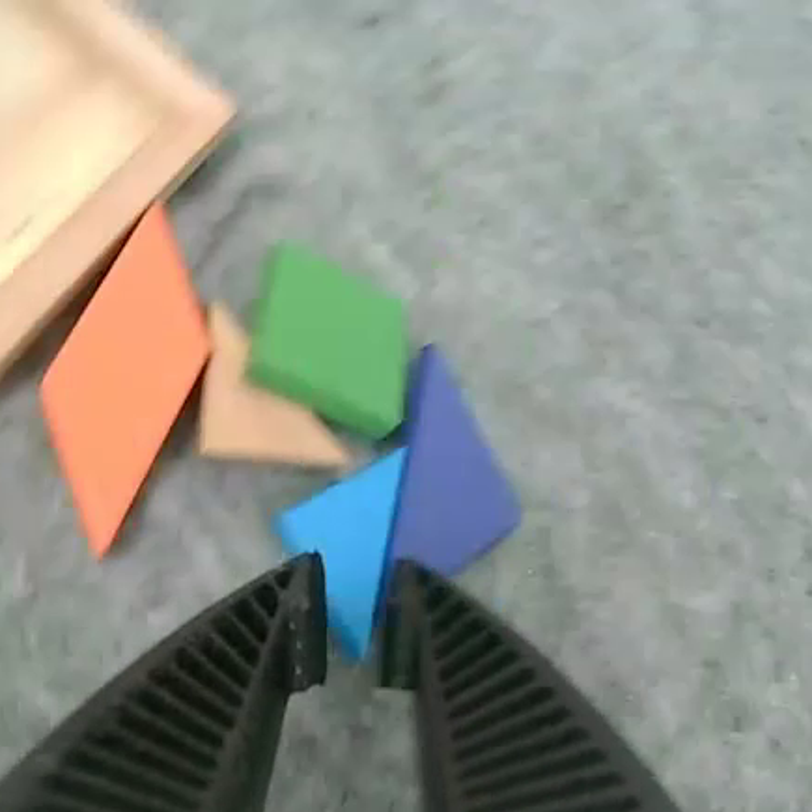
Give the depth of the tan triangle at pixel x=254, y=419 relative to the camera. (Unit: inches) around 7.0 inches
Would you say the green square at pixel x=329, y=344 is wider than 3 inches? no
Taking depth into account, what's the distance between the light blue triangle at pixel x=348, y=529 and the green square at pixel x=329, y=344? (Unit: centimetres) around 4.0 centimetres
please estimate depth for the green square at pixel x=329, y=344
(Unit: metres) around 0.183 metres
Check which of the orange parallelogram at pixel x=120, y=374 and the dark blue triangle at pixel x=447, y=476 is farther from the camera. the dark blue triangle
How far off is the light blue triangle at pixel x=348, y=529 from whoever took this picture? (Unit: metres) around 0.178 metres
